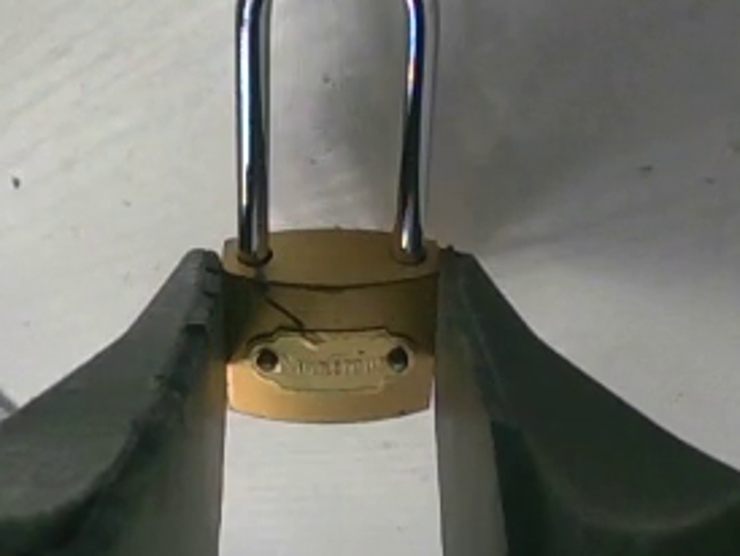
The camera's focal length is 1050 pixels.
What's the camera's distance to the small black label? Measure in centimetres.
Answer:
not found
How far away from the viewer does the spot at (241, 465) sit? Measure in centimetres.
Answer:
approximately 23.0 centimeters
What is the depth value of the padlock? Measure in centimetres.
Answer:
approximately 14.6 centimeters
